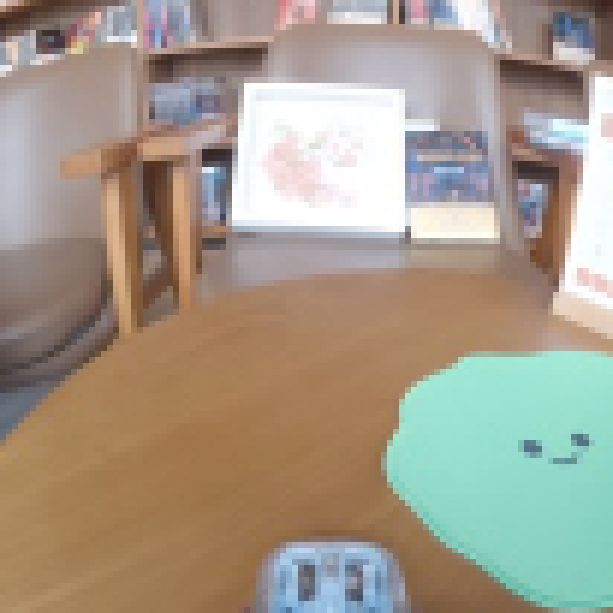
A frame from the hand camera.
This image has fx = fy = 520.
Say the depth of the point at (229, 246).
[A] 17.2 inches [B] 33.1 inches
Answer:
B
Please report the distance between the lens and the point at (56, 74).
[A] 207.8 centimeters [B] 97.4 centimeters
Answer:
B
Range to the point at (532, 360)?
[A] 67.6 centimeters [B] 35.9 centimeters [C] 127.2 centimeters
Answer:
B
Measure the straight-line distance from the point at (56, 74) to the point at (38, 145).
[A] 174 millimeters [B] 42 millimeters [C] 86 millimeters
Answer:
A
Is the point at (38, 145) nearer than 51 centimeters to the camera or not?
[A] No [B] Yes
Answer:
A
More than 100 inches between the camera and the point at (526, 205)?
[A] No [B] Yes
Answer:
A
